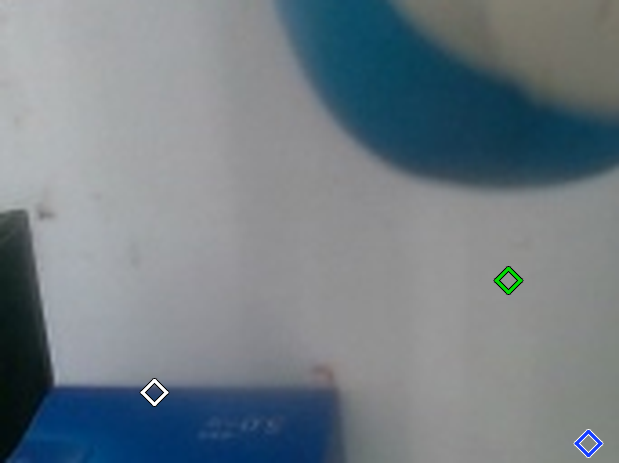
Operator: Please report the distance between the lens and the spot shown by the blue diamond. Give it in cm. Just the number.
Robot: 33.6
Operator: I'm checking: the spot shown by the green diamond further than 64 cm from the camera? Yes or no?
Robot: No.
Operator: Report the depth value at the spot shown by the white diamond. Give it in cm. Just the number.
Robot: 35.2
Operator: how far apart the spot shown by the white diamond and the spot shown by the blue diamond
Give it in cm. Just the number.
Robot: 19.1
